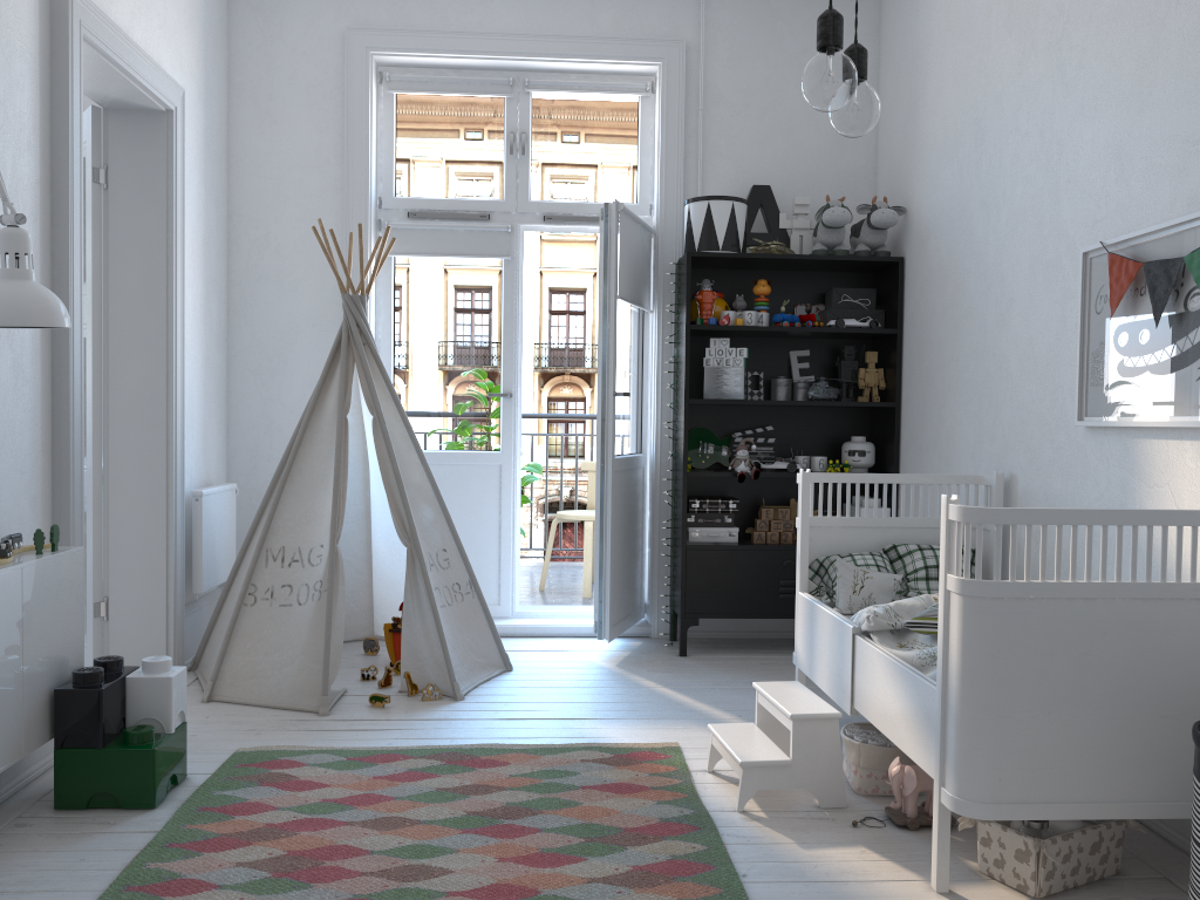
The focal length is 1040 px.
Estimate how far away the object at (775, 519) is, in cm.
456.6
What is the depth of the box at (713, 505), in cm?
450.0
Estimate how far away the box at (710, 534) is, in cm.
450.3
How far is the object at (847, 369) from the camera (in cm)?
452.9
